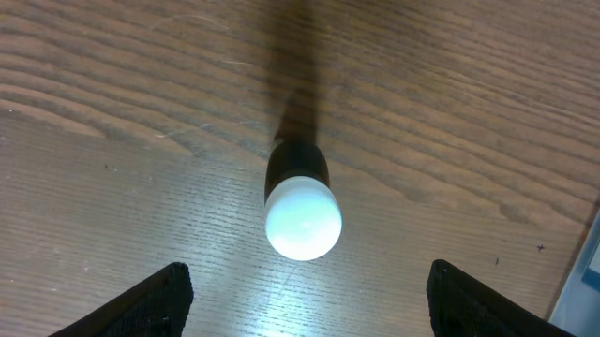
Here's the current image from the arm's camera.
Pointing the fingers straight at the white cap calls for a shift of 0 centimetres right and 1 centimetre up.
